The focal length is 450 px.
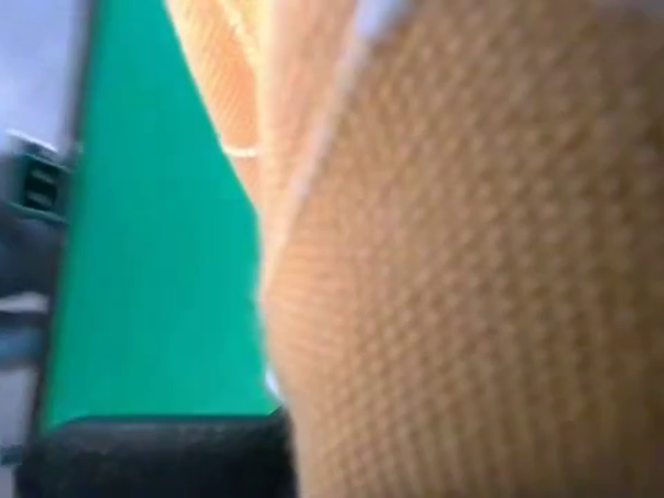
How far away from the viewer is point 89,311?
37.6 centimetres

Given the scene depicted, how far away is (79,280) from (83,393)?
0.294 ft

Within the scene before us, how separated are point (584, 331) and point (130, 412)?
37.0cm

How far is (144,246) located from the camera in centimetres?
37.1

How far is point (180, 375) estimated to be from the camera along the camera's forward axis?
0.344m

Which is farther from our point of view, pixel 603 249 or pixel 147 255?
pixel 147 255

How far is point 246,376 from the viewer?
1.078ft

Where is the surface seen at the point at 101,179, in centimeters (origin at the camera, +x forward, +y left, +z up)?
(39.5, 19.2, 5.9)

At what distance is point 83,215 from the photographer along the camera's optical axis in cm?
39.3

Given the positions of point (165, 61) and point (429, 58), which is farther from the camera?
point (165, 61)

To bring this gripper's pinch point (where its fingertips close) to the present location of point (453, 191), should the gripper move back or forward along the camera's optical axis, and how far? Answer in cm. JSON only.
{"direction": "back", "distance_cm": 5.4}

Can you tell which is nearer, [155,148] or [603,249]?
[603,249]

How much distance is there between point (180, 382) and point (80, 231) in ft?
0.512

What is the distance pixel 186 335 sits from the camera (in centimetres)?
34.8

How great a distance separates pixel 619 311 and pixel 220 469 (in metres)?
0.043

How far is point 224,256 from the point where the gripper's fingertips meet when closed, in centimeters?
26.2

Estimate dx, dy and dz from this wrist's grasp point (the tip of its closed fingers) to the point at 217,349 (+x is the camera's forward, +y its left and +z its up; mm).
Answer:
(231, 103, -55)

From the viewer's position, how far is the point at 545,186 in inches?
1.96

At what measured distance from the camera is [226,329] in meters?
0.339

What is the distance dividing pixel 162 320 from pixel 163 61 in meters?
0.219

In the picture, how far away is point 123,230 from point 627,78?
388 mm

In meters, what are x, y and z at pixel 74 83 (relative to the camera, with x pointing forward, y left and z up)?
(0.424, 0.230, 0.148)

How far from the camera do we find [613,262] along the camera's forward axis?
0.155 ft

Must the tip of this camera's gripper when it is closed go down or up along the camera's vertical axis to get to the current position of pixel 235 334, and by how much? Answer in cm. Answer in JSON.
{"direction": "down", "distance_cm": 4.4}

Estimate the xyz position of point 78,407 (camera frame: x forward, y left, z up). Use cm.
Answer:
(36.4, 19.5, -12.3)
